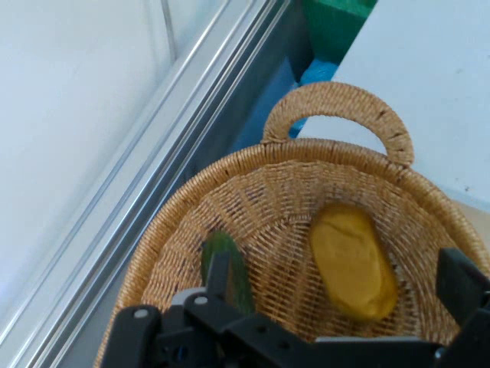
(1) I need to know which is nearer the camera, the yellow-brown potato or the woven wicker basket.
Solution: yellow-brown potato
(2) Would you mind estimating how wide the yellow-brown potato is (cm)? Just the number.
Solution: 4.7
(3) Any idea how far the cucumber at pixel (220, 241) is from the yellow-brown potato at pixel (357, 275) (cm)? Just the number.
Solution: 11.6
